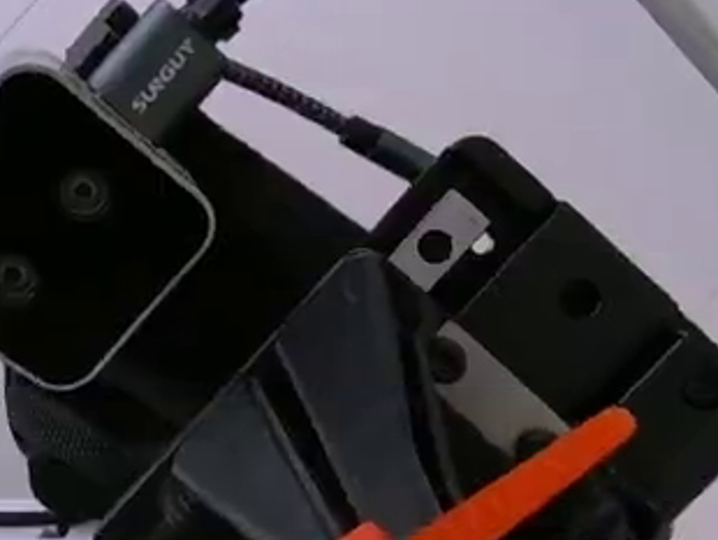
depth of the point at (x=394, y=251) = 16.1 centimetres
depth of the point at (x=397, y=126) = 80.0 centimetres
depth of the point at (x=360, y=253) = 14.1 centimetres
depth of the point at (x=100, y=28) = 16.1 centimetres
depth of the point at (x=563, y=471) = 9.2 centimetres
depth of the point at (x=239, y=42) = 77.0 centimetres
